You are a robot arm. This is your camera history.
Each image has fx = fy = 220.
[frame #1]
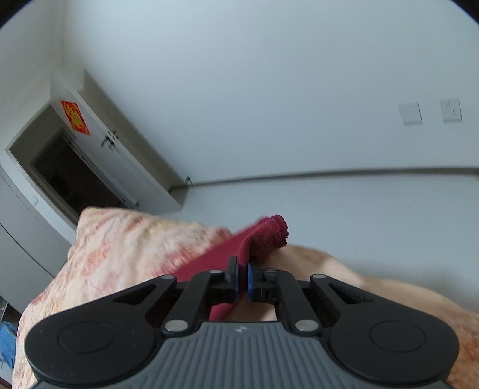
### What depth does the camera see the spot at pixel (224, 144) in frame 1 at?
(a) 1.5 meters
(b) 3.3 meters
a

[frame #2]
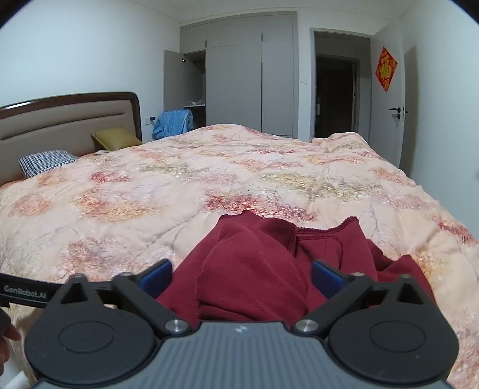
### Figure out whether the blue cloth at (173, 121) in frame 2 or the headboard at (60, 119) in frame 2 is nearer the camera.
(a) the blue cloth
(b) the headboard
b

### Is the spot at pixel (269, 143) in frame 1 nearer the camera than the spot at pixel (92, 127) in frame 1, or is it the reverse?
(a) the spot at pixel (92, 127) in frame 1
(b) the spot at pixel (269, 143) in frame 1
b

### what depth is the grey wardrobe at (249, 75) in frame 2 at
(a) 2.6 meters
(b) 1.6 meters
a

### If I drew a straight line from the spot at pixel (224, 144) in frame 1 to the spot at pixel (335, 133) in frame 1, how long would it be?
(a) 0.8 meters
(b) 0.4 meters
a

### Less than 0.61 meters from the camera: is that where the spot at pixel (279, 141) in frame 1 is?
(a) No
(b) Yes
a

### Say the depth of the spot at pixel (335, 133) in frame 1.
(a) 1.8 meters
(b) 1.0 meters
b

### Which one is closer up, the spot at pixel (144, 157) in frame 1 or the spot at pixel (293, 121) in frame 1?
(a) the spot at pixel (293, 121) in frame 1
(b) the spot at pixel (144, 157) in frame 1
a

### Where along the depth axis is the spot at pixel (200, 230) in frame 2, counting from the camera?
0.4 meters

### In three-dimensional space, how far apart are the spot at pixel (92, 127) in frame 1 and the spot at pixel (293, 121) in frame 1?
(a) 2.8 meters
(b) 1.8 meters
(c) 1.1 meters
b

